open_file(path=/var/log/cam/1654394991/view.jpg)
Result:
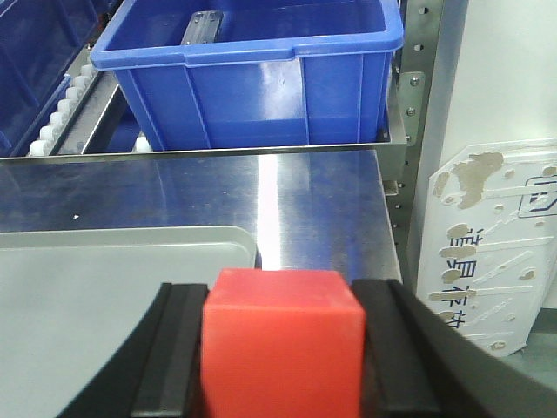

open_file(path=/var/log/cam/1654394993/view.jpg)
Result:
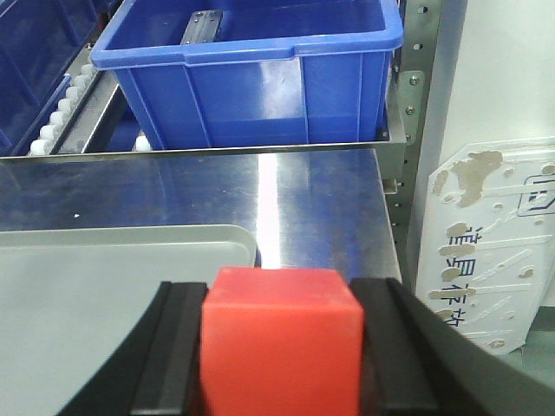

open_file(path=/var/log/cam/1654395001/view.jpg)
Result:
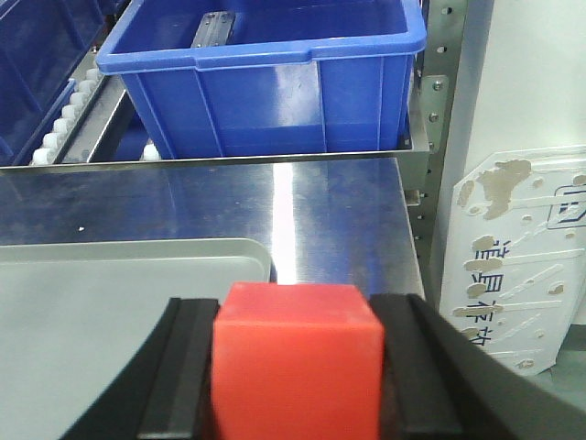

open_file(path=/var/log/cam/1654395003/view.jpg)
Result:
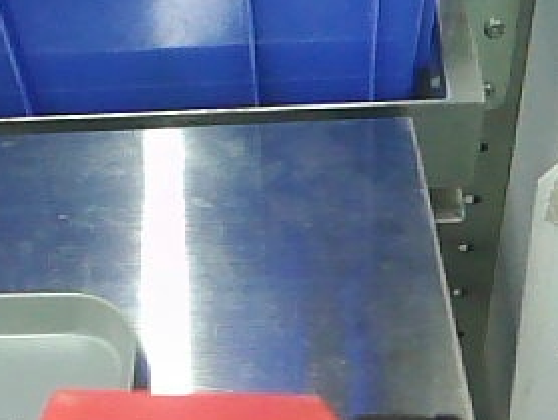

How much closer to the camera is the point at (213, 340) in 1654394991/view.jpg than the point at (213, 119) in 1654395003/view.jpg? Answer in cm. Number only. 43.5
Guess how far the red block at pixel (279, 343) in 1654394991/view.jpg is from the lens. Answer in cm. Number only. 8.9
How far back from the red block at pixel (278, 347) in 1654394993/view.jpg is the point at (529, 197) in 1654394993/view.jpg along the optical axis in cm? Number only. 77.3
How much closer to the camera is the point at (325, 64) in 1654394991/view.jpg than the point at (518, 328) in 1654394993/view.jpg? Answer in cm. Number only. 65.9
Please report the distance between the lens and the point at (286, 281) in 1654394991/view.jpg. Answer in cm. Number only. 10.6
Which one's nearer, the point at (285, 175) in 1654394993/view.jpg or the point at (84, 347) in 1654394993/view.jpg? point at (84, 347) in 1654394993/view.jpg
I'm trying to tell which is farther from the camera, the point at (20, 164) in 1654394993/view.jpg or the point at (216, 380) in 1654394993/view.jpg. point at (20, 164) in 1654394993/view.jpg
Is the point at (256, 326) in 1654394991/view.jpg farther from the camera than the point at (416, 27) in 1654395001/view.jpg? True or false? False
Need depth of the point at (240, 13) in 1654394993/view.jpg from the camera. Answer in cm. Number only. 82.9
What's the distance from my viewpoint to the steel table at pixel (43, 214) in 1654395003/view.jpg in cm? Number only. 48.5
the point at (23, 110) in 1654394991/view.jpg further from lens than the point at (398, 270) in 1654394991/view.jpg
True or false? True
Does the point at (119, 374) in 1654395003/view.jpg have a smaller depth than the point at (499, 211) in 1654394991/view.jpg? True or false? True
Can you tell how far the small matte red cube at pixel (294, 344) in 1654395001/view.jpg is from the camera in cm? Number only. 8.8
